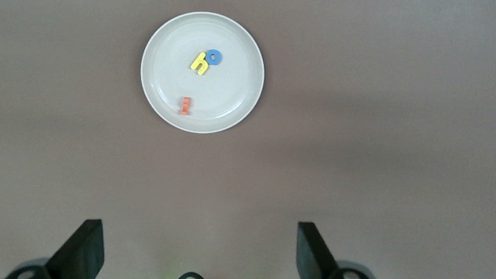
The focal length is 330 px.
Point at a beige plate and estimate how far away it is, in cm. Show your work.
Pixel: (231, 95)
Edges: (140, 72), (264, 72)
Size in the image = 264 - 140 = 124 px
Real size: about 19.9 cm
Depth = focal length * real size / size in the image = 330 * 19.9 / 124 = 53.0 cm
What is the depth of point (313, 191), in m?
0.619
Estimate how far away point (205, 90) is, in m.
0.561
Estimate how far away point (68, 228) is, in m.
0.643
